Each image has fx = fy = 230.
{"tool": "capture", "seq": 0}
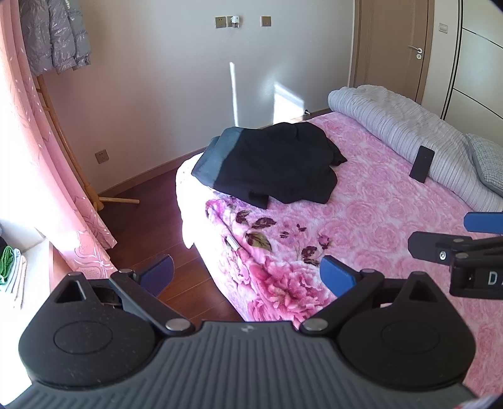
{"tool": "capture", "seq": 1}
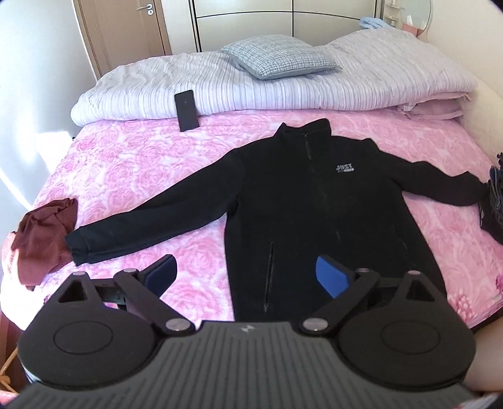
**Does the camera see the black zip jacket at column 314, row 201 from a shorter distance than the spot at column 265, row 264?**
No.

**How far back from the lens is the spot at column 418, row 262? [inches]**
16.5 in.

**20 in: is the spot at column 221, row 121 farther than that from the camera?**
Yes.

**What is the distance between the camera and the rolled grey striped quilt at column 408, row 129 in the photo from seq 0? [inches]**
33.8 in.

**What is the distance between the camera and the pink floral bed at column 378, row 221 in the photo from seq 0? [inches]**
25.6 in.

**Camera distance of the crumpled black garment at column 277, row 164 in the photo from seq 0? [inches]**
30.9 in.

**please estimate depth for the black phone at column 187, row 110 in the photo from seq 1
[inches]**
32.1 in.

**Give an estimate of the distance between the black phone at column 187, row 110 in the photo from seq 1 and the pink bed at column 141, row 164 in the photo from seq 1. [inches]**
10.6 in.

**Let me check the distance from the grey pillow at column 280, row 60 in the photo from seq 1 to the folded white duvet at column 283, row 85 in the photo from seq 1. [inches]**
4.7 in.

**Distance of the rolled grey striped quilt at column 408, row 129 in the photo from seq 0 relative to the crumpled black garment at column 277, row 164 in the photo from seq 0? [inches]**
27.7 in.

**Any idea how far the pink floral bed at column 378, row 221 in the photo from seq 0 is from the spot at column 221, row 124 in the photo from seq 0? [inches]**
59.7 in.

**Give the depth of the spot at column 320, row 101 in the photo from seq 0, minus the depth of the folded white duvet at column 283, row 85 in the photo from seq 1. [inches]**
62.6 in.

